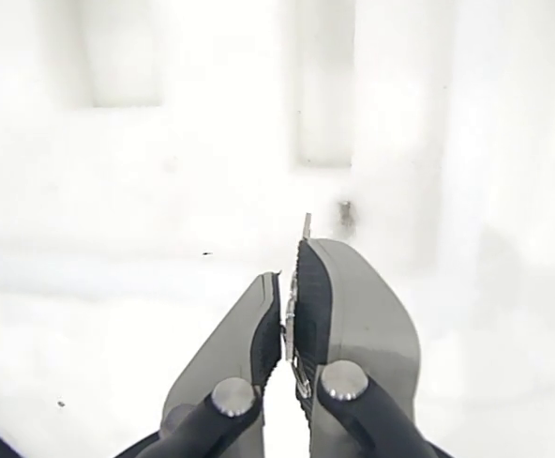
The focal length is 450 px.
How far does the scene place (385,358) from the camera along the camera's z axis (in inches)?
3.61

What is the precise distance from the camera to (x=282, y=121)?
0.17 meters

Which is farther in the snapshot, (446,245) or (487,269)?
(487,269)

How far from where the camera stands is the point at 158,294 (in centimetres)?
20.4

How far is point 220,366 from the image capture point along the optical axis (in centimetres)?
9.7

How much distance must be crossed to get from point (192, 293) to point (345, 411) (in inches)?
5.12

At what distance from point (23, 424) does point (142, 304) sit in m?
0.16

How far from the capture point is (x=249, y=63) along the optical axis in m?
0.16

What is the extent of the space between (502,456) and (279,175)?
0.19 m

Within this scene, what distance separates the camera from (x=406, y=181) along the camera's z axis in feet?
0.51

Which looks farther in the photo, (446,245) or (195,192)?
(195,192)

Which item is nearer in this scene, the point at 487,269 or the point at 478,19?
the point at 478,19

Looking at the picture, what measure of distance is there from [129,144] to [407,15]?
0.11m

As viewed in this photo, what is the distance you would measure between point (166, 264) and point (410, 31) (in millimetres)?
131

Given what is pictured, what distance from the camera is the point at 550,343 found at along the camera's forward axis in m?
0.19

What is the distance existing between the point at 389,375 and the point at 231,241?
4.25 inches

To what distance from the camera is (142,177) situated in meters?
0.19

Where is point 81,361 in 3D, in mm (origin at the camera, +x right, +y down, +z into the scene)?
(-126, 84, 283)

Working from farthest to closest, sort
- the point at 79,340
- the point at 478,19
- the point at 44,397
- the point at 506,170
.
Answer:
the point at 44,397 > the point at 79,340 > the point at 506,170 > the point at 478,19

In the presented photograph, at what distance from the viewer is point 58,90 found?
188 millimetres

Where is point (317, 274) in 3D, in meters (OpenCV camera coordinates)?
(0.009, 0.011, 0.112)

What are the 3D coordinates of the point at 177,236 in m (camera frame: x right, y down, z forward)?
(-0.043, 0.004, 0.192)

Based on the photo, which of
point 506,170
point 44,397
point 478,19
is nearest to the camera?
point 478,19
